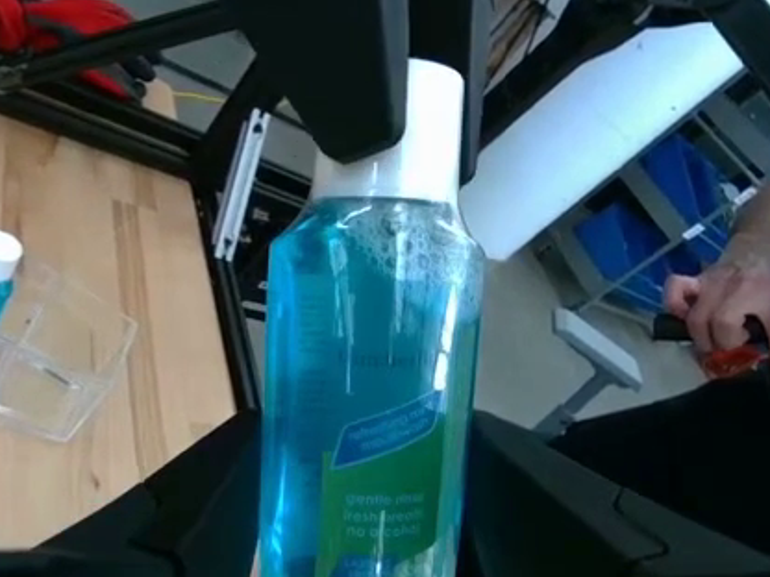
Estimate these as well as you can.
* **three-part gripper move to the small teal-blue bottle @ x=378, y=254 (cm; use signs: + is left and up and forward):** -0.1, 3.6, -1.1
